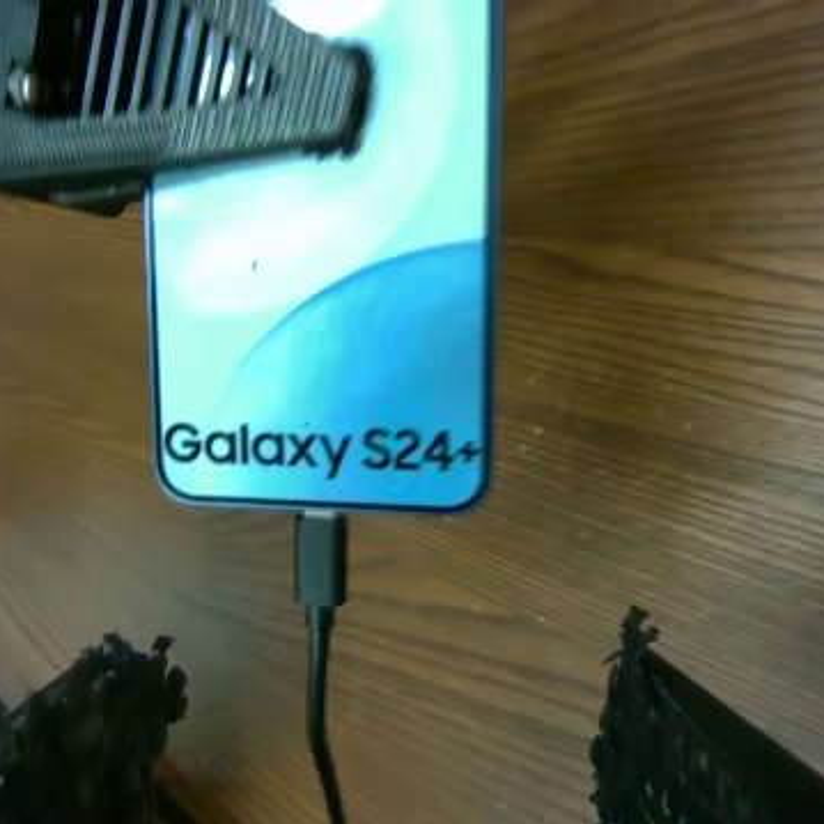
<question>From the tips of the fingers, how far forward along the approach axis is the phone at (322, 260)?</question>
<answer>The phone at (322, 260): 3.1 inches.</answer>
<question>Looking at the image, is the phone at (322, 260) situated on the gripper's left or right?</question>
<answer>Pretty sure it's left.</answer>
